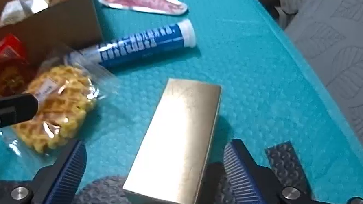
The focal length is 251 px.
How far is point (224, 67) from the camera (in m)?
0.254
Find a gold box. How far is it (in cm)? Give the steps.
Position in the image: (177, 147)
Edges: (144, 137), (209, 153)
Apparent span = √((209 − 144)² + (153 − 137)²) = 67 px
Physical span ≈ 4.4 cm
Depth = focal length × physical span ÷ apparent span = 251 × 4.4 ÷ 67 = 16.5 cm
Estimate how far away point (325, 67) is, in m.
0.432
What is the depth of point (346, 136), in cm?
16.2
